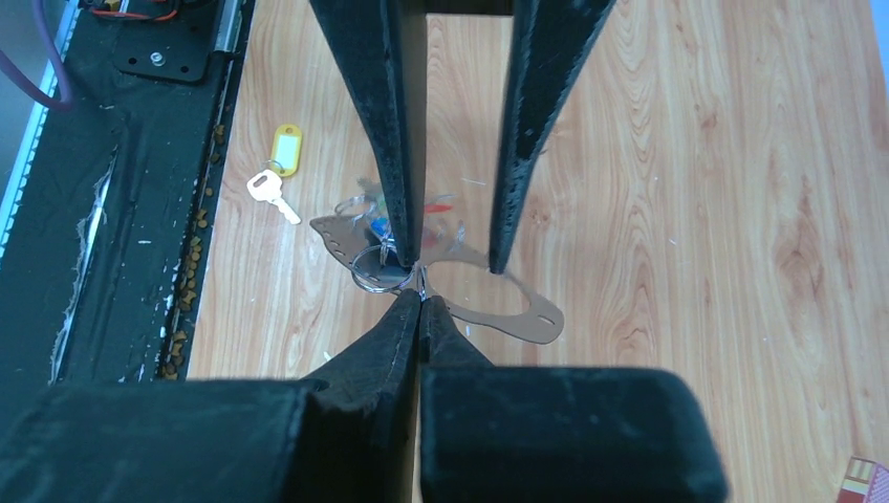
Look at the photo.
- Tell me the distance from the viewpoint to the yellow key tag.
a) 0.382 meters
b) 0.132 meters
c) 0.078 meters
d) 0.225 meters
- a)
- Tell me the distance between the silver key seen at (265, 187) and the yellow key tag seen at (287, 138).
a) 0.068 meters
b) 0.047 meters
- b)
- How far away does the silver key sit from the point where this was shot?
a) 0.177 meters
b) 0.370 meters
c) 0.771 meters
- b)
